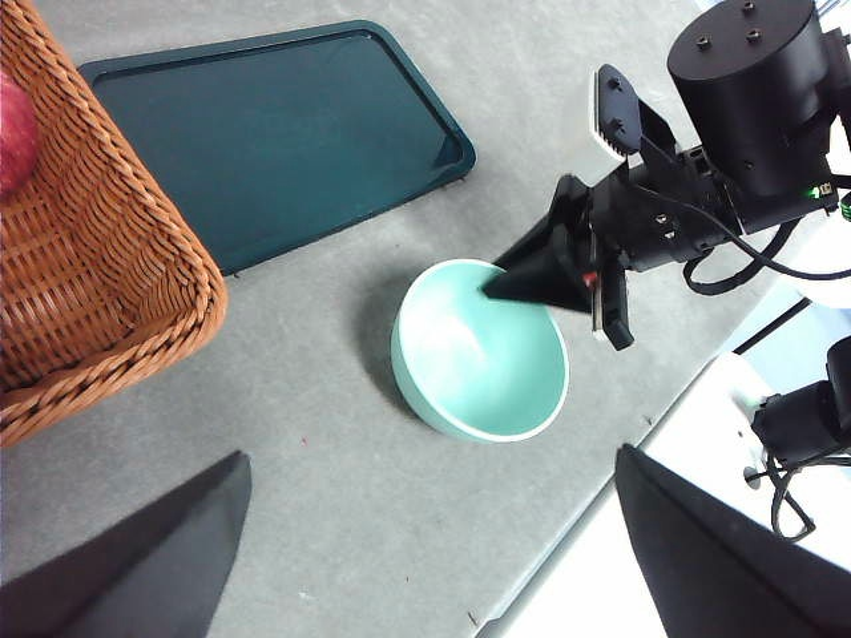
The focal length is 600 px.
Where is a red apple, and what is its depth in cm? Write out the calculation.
Position in the image: (19, 129)
Opposite edges: (19, 87), (19, 186)
Span in pixels = 186 − 87 = 99 px
Real span ≈ 4.8 cm
Distance from the camera = focal length × real span ÷ span in pixels = 600 × 4.8 ÷ 99 = 29.1 cm
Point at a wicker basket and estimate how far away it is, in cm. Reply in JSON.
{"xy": [113, 291], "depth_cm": 32.7}
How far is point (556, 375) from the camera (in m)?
0.395
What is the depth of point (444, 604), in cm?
34.6
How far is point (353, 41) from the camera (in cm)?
51.1
